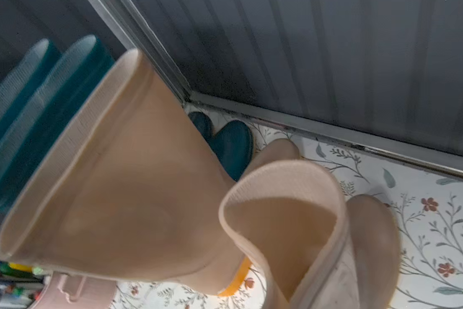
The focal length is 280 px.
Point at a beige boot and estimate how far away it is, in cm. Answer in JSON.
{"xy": [112, 213], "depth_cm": 22.7}
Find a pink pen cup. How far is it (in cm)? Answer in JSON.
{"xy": [76, 298], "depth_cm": 40.7}
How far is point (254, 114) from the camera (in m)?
0.544
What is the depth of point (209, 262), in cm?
32.8
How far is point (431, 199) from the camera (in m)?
0.352
